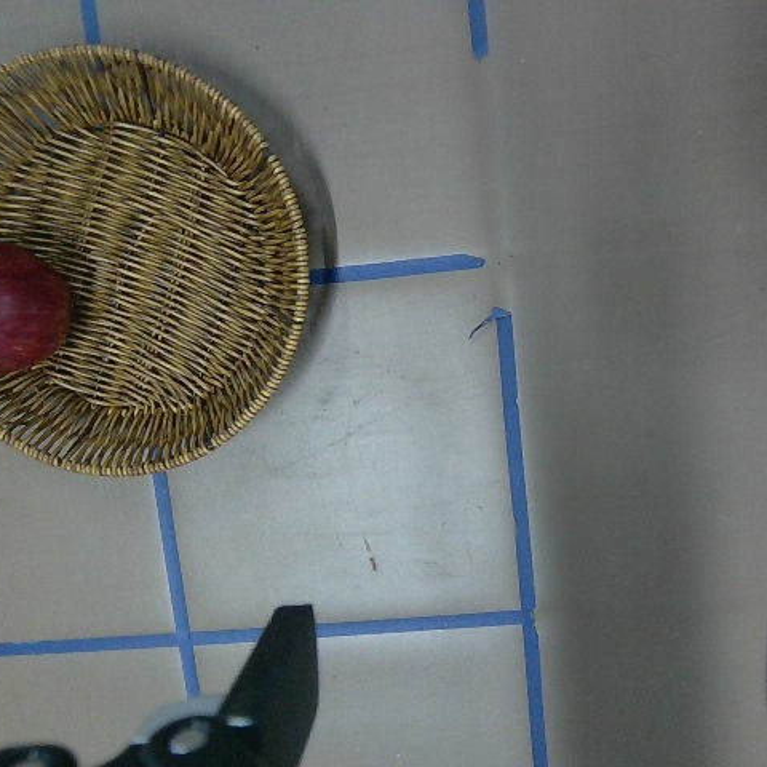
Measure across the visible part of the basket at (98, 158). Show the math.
Real size ≈ 24.6 cm
Edges: (129, 50), (129, 473)
Apparent size = 473 - 50 = 423 px
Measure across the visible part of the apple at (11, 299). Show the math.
Real size ≈ 7.4 cm
Edges: (11, 245), (11, 371)
Apparent size = 371 - 245 = 126 px
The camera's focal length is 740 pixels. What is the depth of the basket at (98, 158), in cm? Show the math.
Depth = focal length · real size / apparent size = 740 · 24.6 / 423 = 43.0 cm
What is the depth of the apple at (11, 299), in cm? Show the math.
Depth = focal length · real size / apparent size = 740 · 7.4 / 126 = 43.5 cm
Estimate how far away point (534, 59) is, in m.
0.444
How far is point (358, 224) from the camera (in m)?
0.463
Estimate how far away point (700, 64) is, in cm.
44.0
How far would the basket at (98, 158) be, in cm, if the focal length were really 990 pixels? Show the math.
Depth = focal length · real size / apparent size = 990 · 24.6 / 423 = 57.6 cm
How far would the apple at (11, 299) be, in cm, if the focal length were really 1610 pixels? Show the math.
Depth = focal length · real size / apparent size = 1610 · 7.4 / 126 = 94.6 cm
